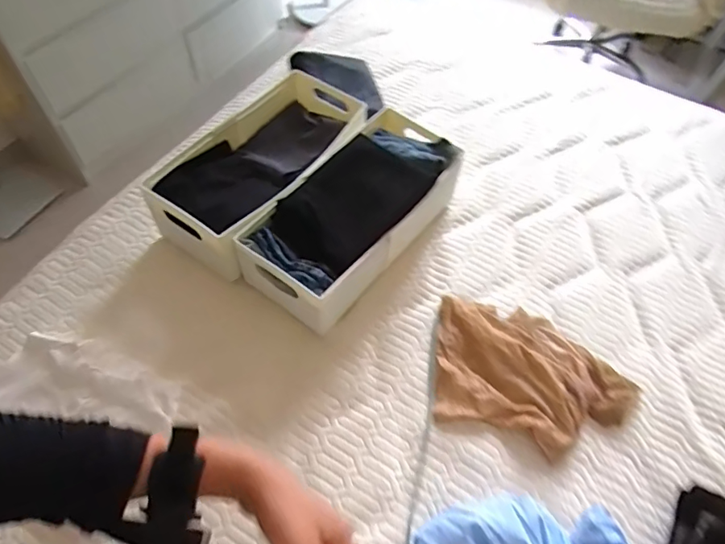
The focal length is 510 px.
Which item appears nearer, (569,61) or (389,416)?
(389,416)

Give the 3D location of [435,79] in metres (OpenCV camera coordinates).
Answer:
(0.201, -0.533, 1.398)

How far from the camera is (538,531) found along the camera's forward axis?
0.68 m

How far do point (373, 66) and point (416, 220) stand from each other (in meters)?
0.64

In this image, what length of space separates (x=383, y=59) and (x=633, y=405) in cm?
105.9

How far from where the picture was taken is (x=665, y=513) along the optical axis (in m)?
0.77

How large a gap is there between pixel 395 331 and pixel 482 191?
40.6 centimetres

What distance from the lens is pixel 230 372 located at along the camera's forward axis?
0.92 meters

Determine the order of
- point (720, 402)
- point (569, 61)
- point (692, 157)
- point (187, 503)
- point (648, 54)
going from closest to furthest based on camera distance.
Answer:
point (187, 503) → point (720, 402) → point (692, 157) → point (569, 61) → point (648, 54)

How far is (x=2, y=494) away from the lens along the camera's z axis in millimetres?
353

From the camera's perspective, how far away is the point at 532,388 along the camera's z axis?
85.0cm

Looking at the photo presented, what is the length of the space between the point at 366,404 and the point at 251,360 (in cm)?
23.1

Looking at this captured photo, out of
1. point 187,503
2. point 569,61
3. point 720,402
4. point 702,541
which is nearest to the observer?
point 187,503

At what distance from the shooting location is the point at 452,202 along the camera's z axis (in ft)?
3.55

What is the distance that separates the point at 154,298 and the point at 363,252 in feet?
1.32

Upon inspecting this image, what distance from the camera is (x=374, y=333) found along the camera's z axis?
0.92 meters

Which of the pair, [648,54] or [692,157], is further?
[648,54]

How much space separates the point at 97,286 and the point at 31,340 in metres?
0.15

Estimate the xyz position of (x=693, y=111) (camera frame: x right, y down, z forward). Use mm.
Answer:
(855, -415, 1307)

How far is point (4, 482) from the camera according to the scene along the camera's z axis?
35.4 centimetres

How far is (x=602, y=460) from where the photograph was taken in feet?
2.68

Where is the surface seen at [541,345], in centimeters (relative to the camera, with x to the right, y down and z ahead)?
(31.3, 12.9, 88.6)

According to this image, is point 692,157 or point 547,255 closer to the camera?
point 547,255
